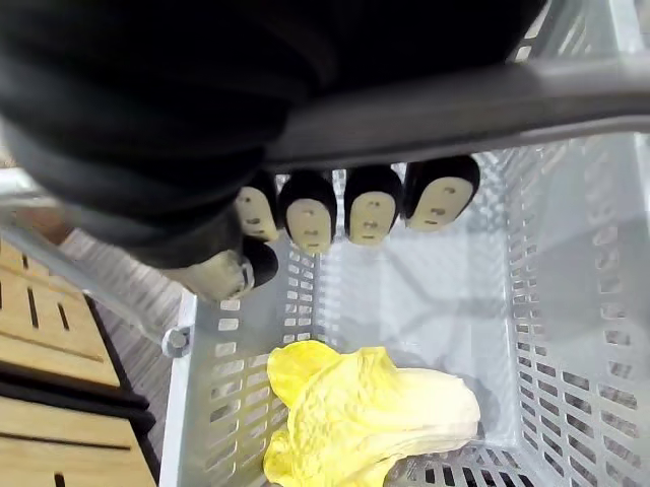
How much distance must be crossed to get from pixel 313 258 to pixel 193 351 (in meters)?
0.205

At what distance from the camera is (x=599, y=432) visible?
16.0 cm

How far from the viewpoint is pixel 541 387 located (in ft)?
0.793

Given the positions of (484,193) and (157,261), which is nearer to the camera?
(157,261)

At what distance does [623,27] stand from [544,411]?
0.249m

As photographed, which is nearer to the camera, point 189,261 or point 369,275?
point 189,261

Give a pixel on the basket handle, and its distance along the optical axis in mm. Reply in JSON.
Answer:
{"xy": [486, 95], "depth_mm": 59}

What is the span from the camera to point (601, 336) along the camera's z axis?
15.2 centimetres

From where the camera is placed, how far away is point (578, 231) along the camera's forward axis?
6.60 inches

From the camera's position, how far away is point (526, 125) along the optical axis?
0.205 ft

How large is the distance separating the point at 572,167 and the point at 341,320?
253 millimetres

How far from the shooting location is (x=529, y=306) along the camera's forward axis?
10.35 inches

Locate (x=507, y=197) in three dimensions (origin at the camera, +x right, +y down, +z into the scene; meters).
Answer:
(0.187, -0.057, 0.302)

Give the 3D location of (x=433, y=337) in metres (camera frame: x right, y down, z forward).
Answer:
(0.124, 0.087, 0.327)

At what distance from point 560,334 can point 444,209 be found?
0.582ft

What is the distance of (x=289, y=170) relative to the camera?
0.080 metres

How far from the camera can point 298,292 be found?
33.6 cm

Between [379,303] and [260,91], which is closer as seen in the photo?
[260,91]
